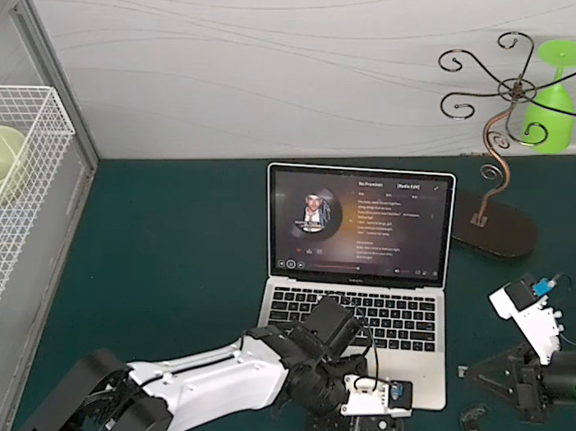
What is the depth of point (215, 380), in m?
0.55
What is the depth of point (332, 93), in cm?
115.9
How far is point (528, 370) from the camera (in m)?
0.62
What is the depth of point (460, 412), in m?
0.90
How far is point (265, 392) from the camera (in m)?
0.61
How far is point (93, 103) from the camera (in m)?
1.16
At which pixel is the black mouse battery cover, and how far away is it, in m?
(470, 417), 0.895 m
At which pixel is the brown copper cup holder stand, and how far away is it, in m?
(510, 101), 0.884 m
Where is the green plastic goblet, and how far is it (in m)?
(552, 111), 0.858 m
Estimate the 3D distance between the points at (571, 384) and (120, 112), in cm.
94.4
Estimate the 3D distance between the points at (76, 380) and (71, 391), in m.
0.008
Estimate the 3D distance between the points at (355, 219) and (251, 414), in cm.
44.2
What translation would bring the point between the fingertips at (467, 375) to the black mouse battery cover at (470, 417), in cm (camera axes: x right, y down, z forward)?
3.7, 11.1, 18.1
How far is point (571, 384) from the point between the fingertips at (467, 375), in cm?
13.1
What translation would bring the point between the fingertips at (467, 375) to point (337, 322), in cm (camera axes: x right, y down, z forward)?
-15.6, -6.2, 1.1
